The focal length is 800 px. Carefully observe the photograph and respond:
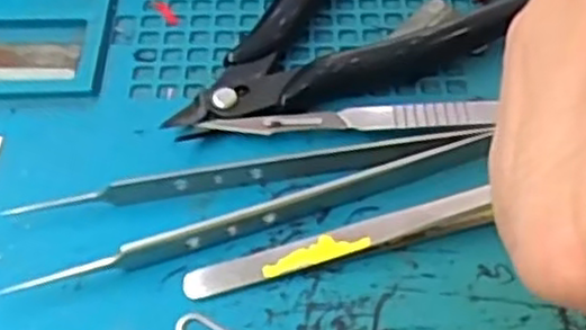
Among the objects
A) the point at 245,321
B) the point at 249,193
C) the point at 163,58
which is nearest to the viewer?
the point at 245,321

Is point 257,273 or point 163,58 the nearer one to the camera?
point 257,273

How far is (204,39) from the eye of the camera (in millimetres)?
259

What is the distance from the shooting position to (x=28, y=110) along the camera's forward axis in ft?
0.784

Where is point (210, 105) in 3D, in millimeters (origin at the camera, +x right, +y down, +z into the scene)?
(-23, -17, 233)

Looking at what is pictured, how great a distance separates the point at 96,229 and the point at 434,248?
87 mm

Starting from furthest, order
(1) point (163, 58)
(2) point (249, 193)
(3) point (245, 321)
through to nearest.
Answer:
(1) point (163, 58), (2) point (249, 193), (3) point (245, 321)

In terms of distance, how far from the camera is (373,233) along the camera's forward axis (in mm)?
204

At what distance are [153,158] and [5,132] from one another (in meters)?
0.045

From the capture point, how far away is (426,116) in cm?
23.2

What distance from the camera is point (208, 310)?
197mm

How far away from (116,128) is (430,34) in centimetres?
9.6

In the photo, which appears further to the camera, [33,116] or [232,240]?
[33,116]

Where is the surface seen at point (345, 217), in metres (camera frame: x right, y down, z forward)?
(0.014, 0.014, 0.215)

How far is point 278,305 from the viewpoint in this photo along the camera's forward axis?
19.8cm

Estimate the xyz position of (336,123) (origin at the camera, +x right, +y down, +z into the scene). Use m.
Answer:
(0.013, -0.012, 0.230)

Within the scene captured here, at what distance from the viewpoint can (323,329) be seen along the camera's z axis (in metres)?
0.194

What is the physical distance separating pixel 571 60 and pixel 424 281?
0.347 ft

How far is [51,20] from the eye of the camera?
261mm

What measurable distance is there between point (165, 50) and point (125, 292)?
0.086 metres

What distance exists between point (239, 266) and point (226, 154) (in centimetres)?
3.6

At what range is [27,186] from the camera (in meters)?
0.221

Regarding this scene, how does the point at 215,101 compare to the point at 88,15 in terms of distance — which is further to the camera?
the point at 88,15
